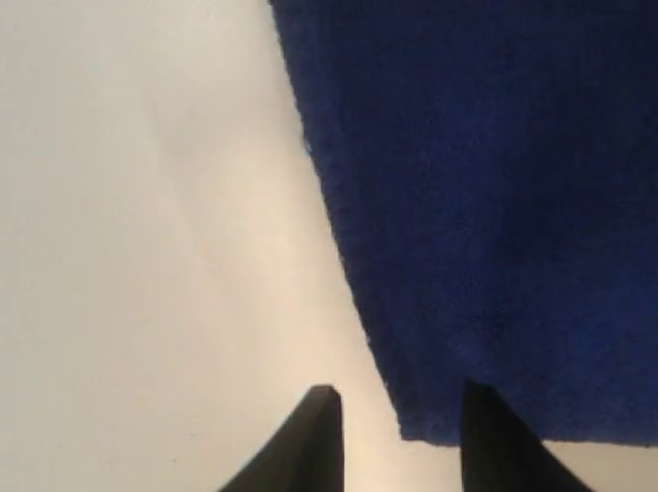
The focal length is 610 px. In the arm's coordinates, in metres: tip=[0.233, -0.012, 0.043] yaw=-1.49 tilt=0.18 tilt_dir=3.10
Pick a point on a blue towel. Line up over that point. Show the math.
Blue towel: pixel (556, 174)
Where the gripper would land: (402, 355)
Offset right in the picture ≈ 0.030 m
Offset up in the picture ≈ 0.043 m
Picture right, in the arm's axes = (cos(yaw), sin(yaw)) = (cos(-1.49), sin(-1.49)) = (0.081, -0.997)
Picture up, in the arm's axes = (-sin(yaw), cos(yaw)) = (0.997, 0.081)
Move = offset right * picture right + offset up * picture up = 0.030 * (0.081, -0.997) + 0.043 * (0.997, 0.081) = (0.045, -0.026) m
New position = tip + move = (0.233, -0.012) + (0.045, -0.026) = (0.278, -0.038) m
Length of the move = sqrt(0.045^2 + (-0.026)^2) = 0.052 m
Already lined up (within 0.02 m)? 0.052 >= 0.02, so no
